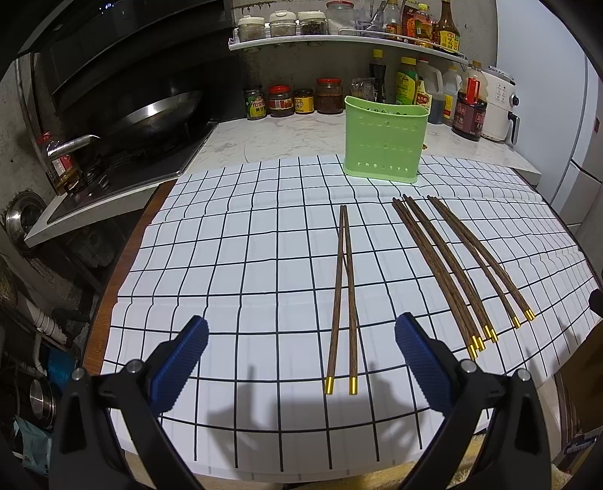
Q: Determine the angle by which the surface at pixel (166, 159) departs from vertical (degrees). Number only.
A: 87
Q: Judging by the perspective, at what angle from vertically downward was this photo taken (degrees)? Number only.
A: 44
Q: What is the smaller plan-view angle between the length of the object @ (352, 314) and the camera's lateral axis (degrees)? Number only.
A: 86
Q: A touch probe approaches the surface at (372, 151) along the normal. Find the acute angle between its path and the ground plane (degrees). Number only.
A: 1
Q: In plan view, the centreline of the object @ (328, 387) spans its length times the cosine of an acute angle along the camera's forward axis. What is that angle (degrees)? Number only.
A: 12
